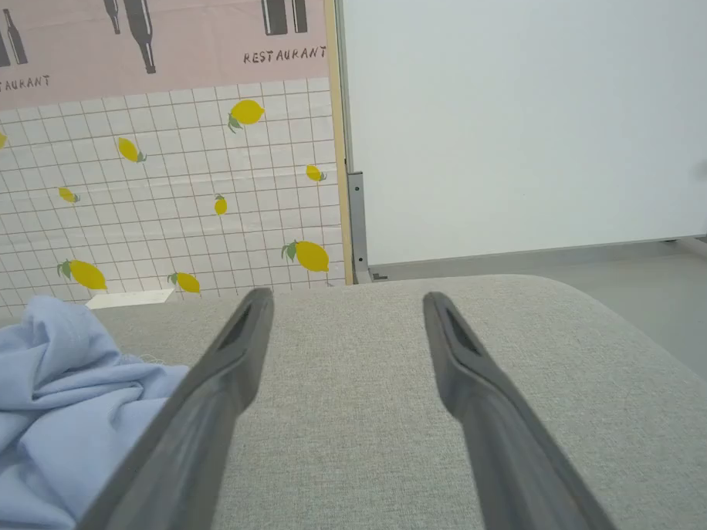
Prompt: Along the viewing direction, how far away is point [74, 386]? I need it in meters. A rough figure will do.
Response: Its depth is about 0.24 m.

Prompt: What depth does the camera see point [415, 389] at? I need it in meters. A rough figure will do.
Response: Its depth is about 0.31 m.

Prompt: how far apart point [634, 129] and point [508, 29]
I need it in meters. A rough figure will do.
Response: 0.46 m

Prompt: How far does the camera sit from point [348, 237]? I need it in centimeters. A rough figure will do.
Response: Somewhere near 96 cm.

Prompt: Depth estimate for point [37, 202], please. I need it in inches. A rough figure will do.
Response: Looks like 34 in.

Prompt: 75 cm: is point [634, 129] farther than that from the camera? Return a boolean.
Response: true

